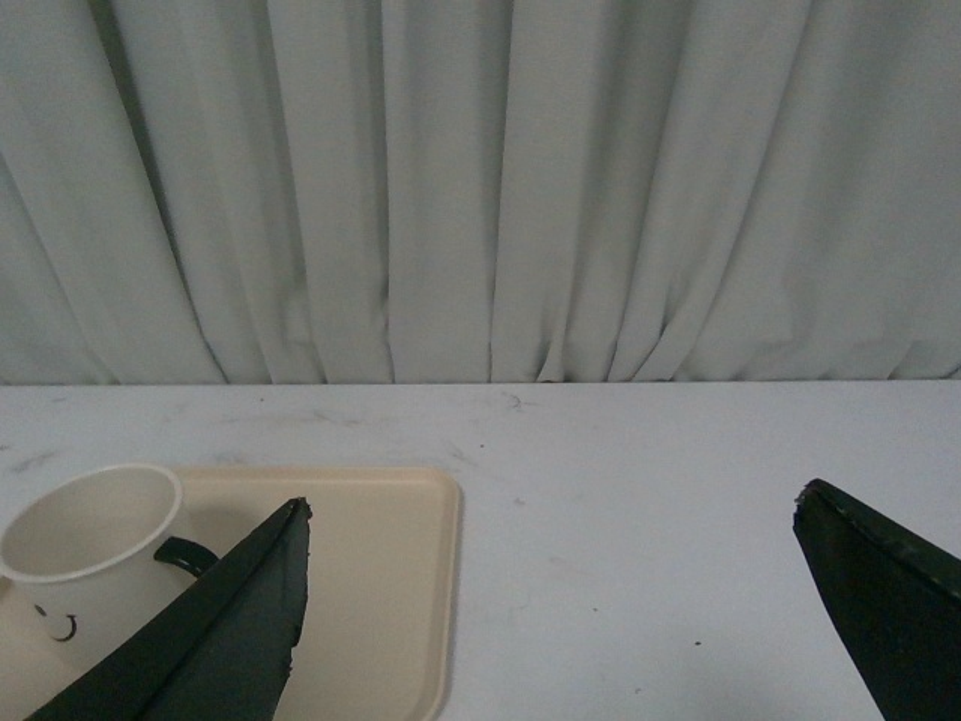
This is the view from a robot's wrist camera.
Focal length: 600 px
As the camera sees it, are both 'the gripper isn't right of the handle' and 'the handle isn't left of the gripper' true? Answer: No
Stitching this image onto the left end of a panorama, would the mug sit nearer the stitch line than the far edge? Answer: No
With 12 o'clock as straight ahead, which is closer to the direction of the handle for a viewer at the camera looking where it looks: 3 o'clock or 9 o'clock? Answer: 9 o'clock
